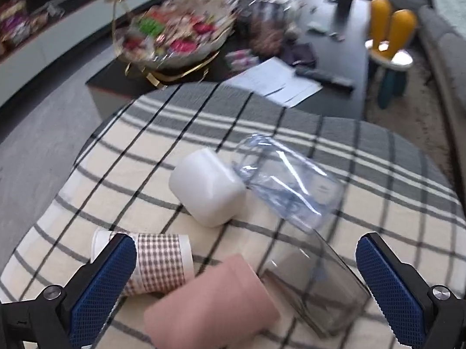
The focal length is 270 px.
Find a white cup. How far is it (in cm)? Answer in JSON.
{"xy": [207, 193], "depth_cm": 26.6}
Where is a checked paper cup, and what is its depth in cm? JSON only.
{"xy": [159, 263], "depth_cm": 21.6}
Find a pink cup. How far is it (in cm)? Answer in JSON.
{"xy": [211, 308], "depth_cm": 18.7}
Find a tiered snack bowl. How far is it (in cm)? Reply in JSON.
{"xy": [172, 39], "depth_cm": 56.1}
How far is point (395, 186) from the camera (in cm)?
33.3
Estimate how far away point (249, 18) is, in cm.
66.3
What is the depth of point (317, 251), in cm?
28.0
